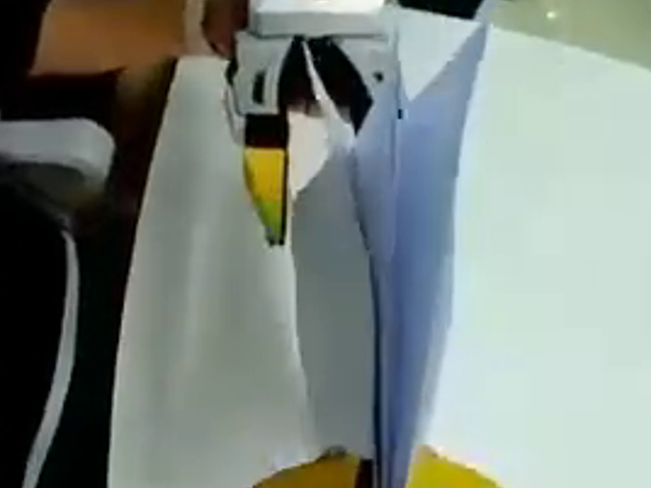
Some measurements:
**camera to the white table @ [613, 265] longer than camera to the spot at [586, 433]?
A: No B: Yes**
B

**Compute the depth of the spot at [200, 375] in camera coordinates.
A: 38.7 cm B: 23.5 cm C: 14.3 cm D: 8.7 cm**
A

**which is deeper the spot at [542, 224] or the spot at [205, 370]
A: the spot at [542, 224] B: the spot at [205, 370]**
A

**Could you work out the distance between the spot at [542, 224] and the white table @ [613, 265]?
A: 9.7 cm B: 2.6 cm C: 18.8 cm D: 5.1 cm**
A

**Depth-wise, which is further back, the spot at [244, 341] or the spot at [564, 190]?
A: the spot at [564, 190] B: the spot at [244, 341]**
A

**How far apart, point to point, are the spot at [205, 370] and the spot at [244, 341]?
A: 4.0 cm B: 7.7 cm**
A

